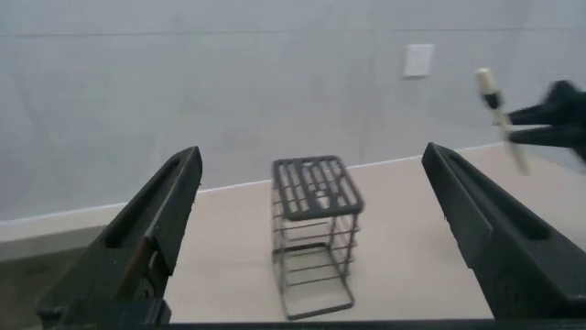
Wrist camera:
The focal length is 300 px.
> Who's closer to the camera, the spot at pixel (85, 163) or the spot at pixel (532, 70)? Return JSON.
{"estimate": "spot at pixel (85, 163)"}
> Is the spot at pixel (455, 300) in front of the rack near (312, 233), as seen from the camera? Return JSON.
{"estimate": true}
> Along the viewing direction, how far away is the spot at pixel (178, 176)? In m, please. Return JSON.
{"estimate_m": 0.104}
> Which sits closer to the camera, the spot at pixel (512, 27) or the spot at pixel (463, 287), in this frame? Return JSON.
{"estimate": "spot at pixel (463, 287)"}
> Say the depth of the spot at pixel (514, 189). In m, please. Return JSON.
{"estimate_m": 0.885}
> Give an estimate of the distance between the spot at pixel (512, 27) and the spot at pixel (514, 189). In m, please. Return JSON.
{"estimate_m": 0.507}
